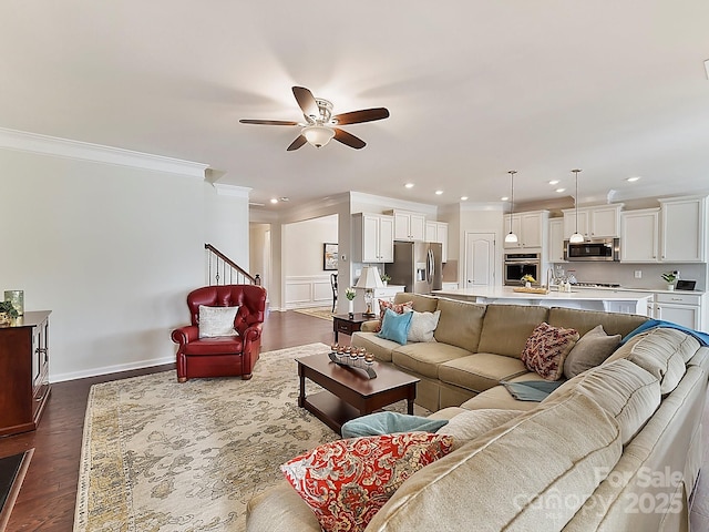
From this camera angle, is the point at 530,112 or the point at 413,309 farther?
the point at 413,309

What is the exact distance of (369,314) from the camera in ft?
16.1

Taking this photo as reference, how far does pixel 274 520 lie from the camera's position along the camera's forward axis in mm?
983

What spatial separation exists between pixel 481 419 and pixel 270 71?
8.14 ft

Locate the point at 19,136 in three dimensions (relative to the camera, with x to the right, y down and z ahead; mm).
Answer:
(-3525, -1358, 3598)

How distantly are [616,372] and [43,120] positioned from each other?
15.5 feet

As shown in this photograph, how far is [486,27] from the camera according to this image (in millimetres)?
1956

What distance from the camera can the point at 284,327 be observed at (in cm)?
679

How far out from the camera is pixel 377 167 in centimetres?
486

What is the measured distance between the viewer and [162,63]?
2309 millimetres

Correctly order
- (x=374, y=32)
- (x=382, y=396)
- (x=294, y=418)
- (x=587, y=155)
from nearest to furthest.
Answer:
(x=374, y=32) → (x=382, y=396) → (x=294, y=418) → (x=587, y=155)

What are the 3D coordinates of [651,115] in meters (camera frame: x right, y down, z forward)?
(2.68, -1.35, 3.08)

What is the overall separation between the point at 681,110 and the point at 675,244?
12.0ft

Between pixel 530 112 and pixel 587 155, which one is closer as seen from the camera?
pixel 530 112

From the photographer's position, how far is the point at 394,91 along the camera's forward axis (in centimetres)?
269

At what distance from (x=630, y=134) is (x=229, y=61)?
3.90 meters

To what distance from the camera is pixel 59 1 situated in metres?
1.78

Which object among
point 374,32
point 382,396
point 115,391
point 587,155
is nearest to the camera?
point 374,32

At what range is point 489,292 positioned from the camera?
5.15 metres

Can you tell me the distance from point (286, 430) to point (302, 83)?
2.66m

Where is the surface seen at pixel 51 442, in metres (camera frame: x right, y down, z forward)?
(-2.26, 1.32, 2.55)

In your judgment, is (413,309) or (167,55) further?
(413,309)

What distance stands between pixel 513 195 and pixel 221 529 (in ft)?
22.4
